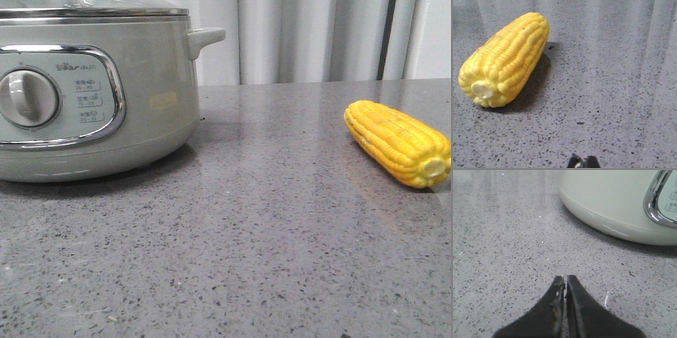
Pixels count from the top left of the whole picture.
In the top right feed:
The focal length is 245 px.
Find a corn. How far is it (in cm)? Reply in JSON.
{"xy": [504, 59], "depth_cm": 19.9}
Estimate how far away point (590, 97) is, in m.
0.235
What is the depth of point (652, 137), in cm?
19.5
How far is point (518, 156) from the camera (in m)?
0.175
